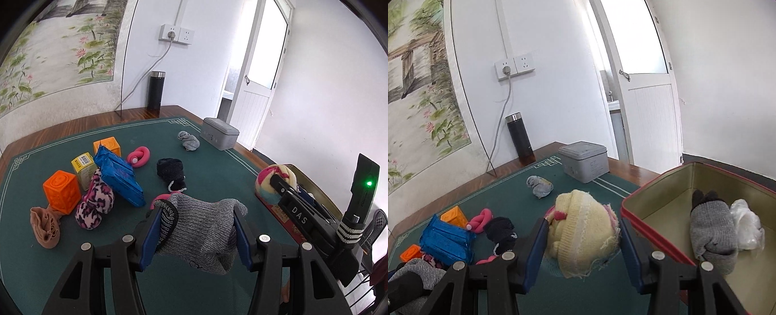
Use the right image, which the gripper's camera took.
**Question:** distance the open red tin @ (657, 236) and the spot at pixel (603, 113)
**Answer:** 0.87 m

**Question:** depth from camera for the spot at pixel (471, 120)
**Answer:** 0.61 m

**Question:** Range to the grey sock @ (711, 233)?
**Answer:** 0.13 m

**Question:** The spot at pixel (617, 75) and the open red tin @ (657, 236): which is further from the camera?
**Answer:** the spot at pixel (617, 75)

**Question:** How far into the scene is the spot at pixel (453, 93), counting from the camera?
**Answer:** 0.55 m

**Question:** How far is it from the grey sock @ (711, 233) over to the spot at pixel (591, 94)?
**Answer:** 0.86 m

**Question:** Check if the spot at pixel (656, 280) is closer to camera than the spot at pixel (591, 94).
**Answer:** yes

